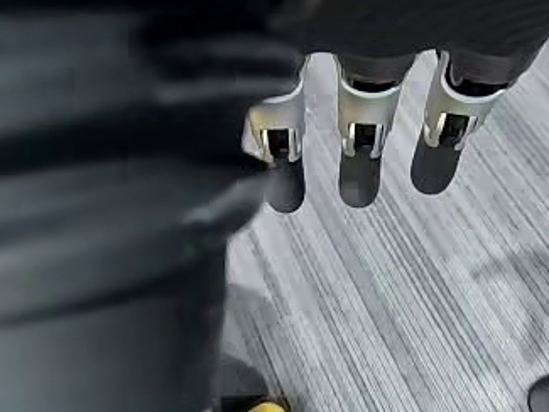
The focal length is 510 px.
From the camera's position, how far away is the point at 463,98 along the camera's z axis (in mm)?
130

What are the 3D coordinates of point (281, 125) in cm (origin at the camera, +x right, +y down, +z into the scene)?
(0.2, -2.1, 13.8)

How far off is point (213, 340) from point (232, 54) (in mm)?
38

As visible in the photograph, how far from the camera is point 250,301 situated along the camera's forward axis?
70.0 cm

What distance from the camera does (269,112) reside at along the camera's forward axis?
0.128 m

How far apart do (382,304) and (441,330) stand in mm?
77

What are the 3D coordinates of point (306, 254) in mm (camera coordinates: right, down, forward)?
(43, 64, 682)

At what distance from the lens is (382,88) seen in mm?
135

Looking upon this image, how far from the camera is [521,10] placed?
78mm

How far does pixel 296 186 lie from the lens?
0.542 ft

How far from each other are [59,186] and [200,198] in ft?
0.045

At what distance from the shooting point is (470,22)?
80mm

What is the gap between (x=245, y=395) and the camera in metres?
0.636

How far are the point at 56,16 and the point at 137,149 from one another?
0.014 metres

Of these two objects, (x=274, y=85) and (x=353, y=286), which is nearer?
(x=274, y=85)

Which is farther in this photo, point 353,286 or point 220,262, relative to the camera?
point 353,286

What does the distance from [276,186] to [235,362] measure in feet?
1.827

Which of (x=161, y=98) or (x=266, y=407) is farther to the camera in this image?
(x=266, y=407)

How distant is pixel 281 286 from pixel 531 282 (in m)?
0.312

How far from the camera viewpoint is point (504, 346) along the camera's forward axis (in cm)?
53.6

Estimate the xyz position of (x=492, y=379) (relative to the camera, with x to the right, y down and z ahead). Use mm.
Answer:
(237, 189, 532)
